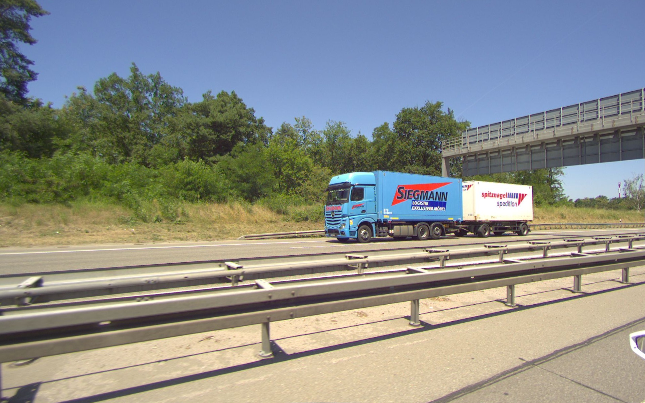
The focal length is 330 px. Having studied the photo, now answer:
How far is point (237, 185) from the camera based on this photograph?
32728 mm

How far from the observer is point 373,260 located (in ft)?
18.8

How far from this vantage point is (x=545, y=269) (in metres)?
5.04

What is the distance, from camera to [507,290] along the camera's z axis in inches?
205

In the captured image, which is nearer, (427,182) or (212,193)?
(427,182)

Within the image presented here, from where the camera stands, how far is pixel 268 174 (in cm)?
3373

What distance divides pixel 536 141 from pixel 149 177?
32555 millimetres

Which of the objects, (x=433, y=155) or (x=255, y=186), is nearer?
(x=255, y=186)

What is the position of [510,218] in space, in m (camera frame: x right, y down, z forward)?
(15.45, 1.13, 27.58)

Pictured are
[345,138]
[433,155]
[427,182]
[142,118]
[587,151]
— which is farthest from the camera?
[433,155]

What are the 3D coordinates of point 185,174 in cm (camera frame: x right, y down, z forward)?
(-1098, -227, 2613)

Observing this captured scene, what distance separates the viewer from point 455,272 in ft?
13.3

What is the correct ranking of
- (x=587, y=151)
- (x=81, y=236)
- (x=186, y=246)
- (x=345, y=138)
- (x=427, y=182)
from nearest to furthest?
1. (x=81, y=236)
2. (x=186, y=246)
3. (x=427, y=182)
4. (x=587, y=151)
5. (x=345, y=138)

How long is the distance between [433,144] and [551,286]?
48.4 m

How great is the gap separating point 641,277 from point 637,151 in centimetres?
2134

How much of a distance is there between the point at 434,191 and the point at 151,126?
1412 inches

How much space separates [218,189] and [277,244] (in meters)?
13.0

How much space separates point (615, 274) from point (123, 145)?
42.3 m

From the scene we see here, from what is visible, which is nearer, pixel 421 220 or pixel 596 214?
pixel 421 220

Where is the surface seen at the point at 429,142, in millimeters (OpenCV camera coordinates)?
(16813, -9557, 53323)

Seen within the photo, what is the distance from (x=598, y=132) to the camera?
953 inches

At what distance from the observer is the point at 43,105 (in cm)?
2538

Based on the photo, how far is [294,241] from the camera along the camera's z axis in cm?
1720
